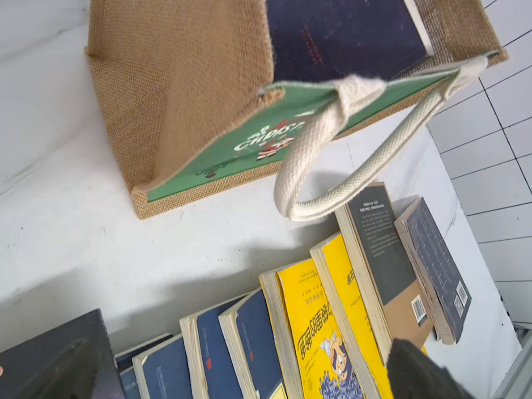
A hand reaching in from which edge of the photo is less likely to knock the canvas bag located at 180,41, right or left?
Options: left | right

right

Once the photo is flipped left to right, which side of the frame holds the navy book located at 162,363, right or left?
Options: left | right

right

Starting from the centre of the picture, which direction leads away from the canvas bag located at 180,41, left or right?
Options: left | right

right

